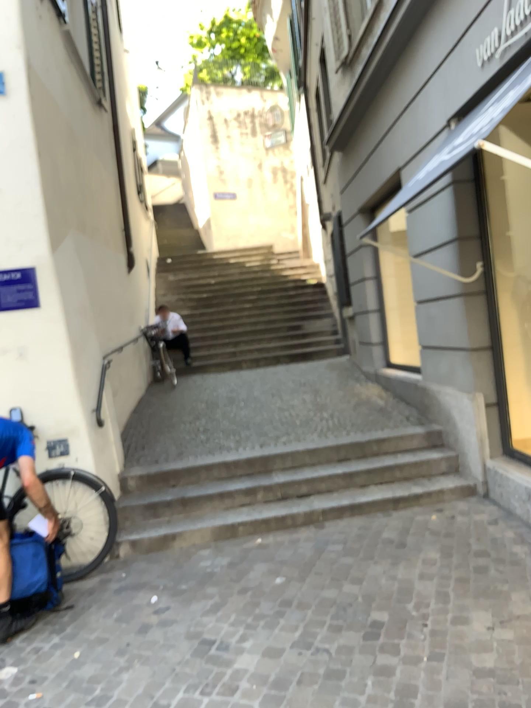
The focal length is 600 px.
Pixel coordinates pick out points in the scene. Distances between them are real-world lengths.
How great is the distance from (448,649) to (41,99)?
439 cm

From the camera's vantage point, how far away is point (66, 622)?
3.27 meters

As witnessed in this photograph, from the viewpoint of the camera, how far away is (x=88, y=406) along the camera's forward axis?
436 centimetres

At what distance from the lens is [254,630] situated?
2.94m

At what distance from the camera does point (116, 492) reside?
4570 millimetres

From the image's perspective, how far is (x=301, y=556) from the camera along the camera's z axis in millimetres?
3766

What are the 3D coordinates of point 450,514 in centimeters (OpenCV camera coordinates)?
(126, 111, 412)

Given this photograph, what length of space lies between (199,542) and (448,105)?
3.45m

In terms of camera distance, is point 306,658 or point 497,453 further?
point 497,453

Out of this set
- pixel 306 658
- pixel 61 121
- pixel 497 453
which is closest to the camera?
pixel 306 658

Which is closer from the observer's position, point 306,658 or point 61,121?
point 306,658

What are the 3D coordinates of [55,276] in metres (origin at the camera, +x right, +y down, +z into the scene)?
(-1.44, -0.51, 4.09)

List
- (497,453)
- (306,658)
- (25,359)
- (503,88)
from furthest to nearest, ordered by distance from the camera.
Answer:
1. (497,453)
2. (25,359)
3. (503,88)
4. (306,658)

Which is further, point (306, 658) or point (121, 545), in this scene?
point (121, 545)

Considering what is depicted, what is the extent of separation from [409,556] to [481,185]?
8.52ft

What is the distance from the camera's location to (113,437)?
15.7ft

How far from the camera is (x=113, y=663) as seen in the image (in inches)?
111

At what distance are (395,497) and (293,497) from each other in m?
0.76

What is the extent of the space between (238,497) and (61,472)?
1300 mm

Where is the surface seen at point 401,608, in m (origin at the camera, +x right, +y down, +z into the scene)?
(0.67, 1.27, 2.97)

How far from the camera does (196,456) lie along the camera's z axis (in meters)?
4.87

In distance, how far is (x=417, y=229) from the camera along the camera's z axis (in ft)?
15.0

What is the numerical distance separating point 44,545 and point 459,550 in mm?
2400
